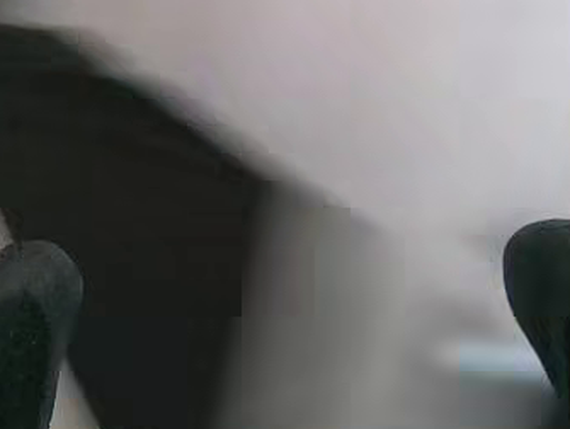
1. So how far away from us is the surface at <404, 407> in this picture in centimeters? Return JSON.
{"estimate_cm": 87.7}
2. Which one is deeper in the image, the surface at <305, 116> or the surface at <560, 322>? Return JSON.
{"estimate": "surface at <305, 116>"}
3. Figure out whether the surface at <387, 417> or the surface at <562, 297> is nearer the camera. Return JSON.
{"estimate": "surface at <562, 297>"}
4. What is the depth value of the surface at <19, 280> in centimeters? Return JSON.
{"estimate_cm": 7.9}
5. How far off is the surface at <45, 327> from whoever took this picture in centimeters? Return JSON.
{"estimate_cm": 8.2}
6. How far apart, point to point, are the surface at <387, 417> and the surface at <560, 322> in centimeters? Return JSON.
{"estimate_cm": 82.7}
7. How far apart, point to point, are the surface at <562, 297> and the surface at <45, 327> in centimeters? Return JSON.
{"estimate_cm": 6.3}
